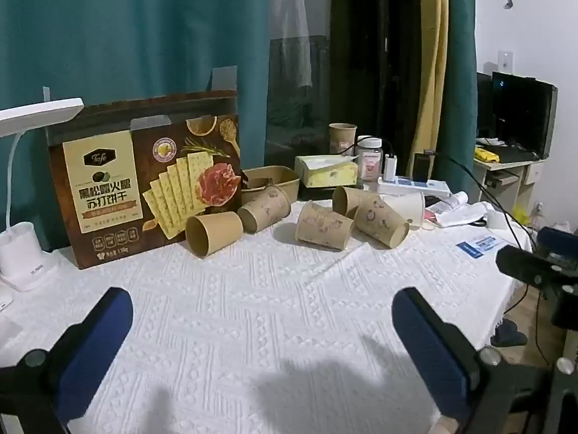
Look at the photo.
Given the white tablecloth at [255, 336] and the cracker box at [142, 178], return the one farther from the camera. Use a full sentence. When the white tablecloth at [255, 336] and the cracker box at [142, 178] are compared by camera distance, the farther is the cracker box.
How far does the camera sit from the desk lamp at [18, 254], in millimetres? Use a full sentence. The z-distance from the camera to the desk lamp at [18, 254] is 397 mm.
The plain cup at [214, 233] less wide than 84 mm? yes
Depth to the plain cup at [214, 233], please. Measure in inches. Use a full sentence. The camera sees the plain cup at [214, 233] at a depth of 19.5 in.
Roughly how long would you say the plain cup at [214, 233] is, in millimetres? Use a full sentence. Based on the photo, the length of the plain cup at [214, 233] is estimated at 102 mm.
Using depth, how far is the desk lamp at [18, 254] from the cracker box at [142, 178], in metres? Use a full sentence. The straight-line distance between the desk lamp at [18, 254] and the cracker box at [142, 178] is 0.257 m.
